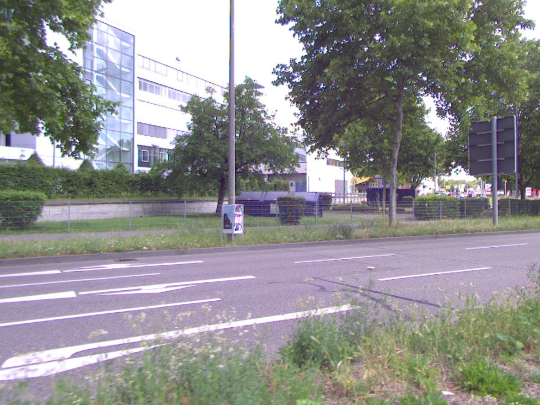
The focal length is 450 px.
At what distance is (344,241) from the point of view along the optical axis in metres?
14.6

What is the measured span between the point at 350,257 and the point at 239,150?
776 inches

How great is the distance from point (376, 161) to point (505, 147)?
26.5m

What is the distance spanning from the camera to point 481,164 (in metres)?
23.3

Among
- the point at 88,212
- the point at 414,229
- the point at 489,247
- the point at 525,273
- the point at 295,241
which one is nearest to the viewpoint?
the point at 525,273

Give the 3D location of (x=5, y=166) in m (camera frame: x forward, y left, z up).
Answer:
(23.76, 13.49, 1.78)

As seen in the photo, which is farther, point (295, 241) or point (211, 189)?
point (211, 189)

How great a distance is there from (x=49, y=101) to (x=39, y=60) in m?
1.05

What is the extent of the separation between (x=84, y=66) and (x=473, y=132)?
3447cm

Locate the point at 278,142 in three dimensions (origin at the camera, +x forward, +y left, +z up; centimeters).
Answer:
(3056, -58, 394)

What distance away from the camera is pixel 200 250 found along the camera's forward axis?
1260cm

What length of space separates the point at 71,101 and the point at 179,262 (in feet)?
21.8

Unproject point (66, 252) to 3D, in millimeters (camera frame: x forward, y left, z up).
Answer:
(11239, 4910, -1156)

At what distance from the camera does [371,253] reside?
37.7 ft

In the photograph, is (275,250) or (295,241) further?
(295,241)

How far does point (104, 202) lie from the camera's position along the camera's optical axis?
2830 cm

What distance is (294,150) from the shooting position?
29617mm

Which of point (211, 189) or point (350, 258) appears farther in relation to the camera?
point (211, 189)

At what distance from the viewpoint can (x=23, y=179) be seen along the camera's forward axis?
24.9 m

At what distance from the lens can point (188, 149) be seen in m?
30.2

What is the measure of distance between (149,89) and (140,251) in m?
71.1

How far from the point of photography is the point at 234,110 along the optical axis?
31366mm

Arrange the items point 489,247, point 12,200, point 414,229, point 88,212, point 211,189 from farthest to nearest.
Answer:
point 211,189
point 88,212
point 12,200
point 414,229
point 489,247
